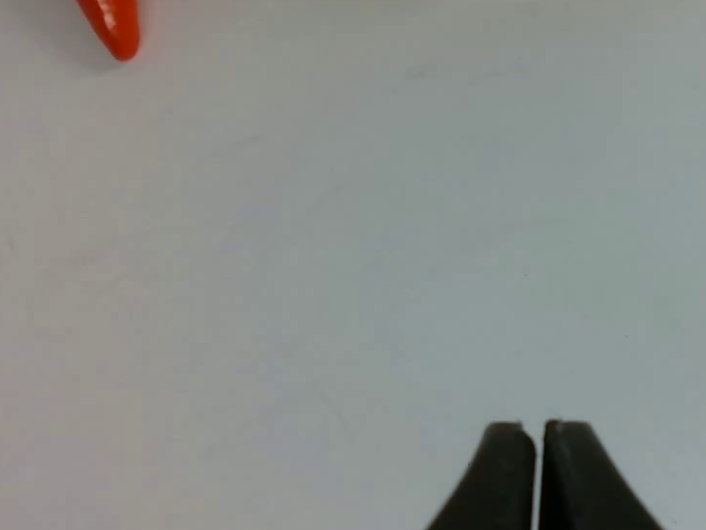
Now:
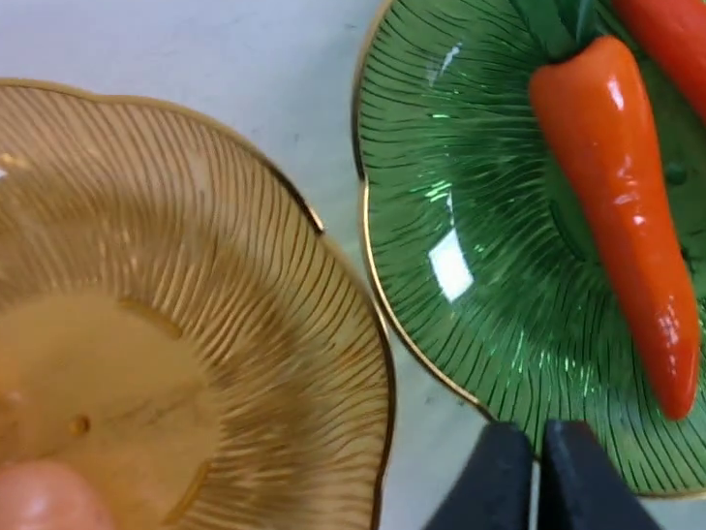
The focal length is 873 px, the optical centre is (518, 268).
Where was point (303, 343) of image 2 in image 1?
out of view
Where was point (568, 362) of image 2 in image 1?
out of view
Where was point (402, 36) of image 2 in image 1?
out of view
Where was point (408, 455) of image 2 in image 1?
out of view
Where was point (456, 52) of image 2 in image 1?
out of view
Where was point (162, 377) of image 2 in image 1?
out of view
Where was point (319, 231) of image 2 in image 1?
out of view
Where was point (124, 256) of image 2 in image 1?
out of view
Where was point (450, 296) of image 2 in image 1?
out of view
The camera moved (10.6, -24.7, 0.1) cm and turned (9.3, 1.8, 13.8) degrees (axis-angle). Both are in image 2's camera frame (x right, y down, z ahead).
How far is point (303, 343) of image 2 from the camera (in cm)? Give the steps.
Same point in image 1: out of view, so can't triangulate
Depth by eye ≈ 33.2 cm
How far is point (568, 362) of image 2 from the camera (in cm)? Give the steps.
Same point in image 1: out of view, so can't triangulate
Depth by eye ≈ 33.5 cm
